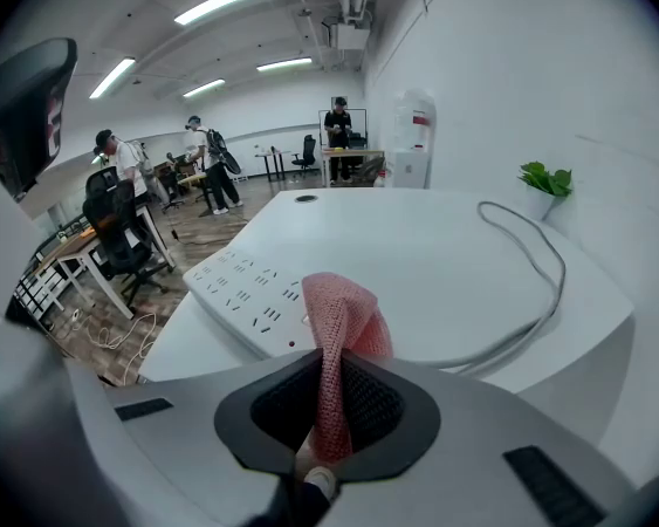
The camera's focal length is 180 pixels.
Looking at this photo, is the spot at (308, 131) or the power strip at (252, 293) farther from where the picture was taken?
It would be the spot at (308, 131).
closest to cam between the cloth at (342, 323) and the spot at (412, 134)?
The cloth at (342, 323) is nearer the lens.
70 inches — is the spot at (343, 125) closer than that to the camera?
No
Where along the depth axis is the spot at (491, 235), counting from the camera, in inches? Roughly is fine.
Looks like 12 inches.
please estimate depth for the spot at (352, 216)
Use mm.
Its depth is about 391 millimetres.
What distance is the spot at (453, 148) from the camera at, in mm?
Somewhere near 867 millimetres.
